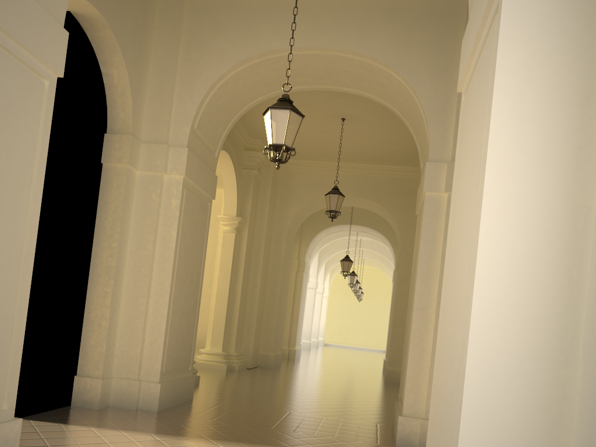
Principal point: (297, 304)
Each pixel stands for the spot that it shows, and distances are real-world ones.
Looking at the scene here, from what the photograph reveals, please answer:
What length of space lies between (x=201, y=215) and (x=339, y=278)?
3430cm

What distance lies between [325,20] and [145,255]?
438 cm

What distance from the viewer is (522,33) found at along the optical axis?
2710 millimetres

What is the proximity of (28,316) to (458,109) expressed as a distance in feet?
20.7

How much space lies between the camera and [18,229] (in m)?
4.40

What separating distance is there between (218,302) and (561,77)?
477 inches

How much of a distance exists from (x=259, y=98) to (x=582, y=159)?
7275mm

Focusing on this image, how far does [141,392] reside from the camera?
7.63m

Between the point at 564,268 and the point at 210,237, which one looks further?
the point at 210,237

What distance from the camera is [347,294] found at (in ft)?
139

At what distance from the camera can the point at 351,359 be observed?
2485 cm

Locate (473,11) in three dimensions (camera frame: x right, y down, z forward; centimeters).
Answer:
(125, -209, 364)

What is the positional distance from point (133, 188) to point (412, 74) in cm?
441

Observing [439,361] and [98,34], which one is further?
[98,34]

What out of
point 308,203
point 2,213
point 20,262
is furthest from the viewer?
point 308,203

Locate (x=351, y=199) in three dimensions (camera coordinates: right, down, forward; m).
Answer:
(1.72, -3.37, 16.29)

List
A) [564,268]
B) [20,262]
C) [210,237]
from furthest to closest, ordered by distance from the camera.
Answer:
[210,237]
[20,262]
[564,268]

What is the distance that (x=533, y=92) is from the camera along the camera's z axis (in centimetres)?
269

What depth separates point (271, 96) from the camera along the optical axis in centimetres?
902

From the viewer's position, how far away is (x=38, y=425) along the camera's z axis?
6078mm

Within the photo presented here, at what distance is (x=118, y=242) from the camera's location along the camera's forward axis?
24.4 feet

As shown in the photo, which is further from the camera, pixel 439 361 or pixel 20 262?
pixel 20 262

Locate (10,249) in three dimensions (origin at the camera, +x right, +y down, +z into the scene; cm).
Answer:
(-244, -47, 432)
